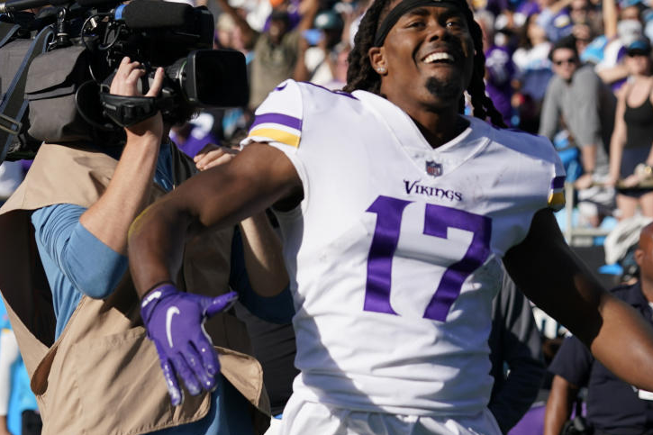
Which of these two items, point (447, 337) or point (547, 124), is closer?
point (447, 337)

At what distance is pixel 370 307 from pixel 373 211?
21 centimetres

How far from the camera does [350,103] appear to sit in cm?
536

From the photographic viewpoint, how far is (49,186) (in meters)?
5.59

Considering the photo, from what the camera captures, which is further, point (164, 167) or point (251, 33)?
point (251, 33)

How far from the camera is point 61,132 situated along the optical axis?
5.60 metres

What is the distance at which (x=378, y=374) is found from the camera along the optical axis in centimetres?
507

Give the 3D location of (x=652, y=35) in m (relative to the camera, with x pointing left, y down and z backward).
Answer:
(-2.71, -1.51, -19.46)

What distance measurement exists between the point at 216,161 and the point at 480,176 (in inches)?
37.3

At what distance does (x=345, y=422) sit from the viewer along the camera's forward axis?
510 cm

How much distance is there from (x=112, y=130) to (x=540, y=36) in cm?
1569

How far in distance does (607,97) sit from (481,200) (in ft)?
40.0

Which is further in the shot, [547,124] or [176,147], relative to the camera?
[547,124]

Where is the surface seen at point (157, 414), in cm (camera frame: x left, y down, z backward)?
(39, 45, -539)

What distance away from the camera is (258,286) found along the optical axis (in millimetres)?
5982

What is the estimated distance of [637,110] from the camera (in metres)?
16.6

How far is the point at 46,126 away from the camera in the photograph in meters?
5.63

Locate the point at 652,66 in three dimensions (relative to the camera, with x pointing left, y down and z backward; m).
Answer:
(-2.36, -1.09, -16.92)

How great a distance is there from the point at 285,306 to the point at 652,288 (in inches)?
212

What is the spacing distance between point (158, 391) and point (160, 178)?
69 cm

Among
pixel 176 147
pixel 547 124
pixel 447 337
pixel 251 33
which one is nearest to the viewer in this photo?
pixel 447 337

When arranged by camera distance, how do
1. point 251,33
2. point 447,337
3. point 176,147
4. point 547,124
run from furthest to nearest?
1. point 251,33
2. point 547,124
3. point 176,147
4. point 447,337

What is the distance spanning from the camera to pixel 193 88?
547 cm
